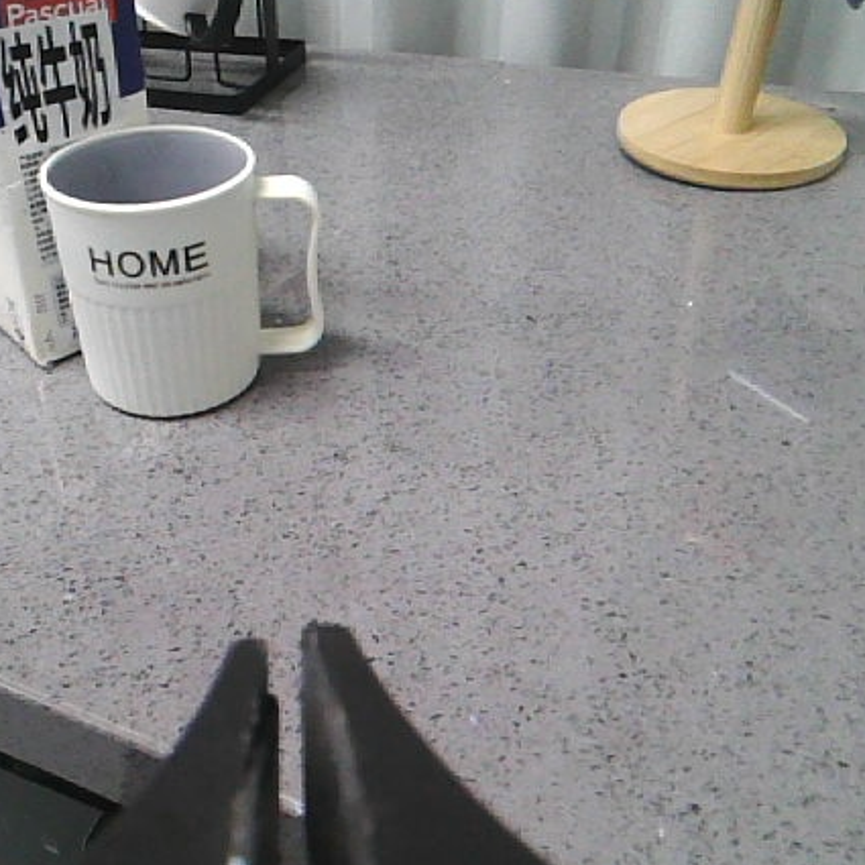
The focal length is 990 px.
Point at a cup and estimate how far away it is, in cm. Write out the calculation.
Position in the image: (159, 174)
Endpoints: (163, 126), (229, 399)
Span in the image = sqrt((229 - 163)**2 + (399 - 126)**2) = 281 px
Real span ~ 11.1 cm
Depth = focal length * real span / span in the image = 990 * 11.1 / 281 = 39.1 cm
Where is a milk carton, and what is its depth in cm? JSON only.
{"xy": [29, 53], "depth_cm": 37.9}
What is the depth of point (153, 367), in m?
0.386
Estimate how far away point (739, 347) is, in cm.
42.0
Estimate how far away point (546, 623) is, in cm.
30.6
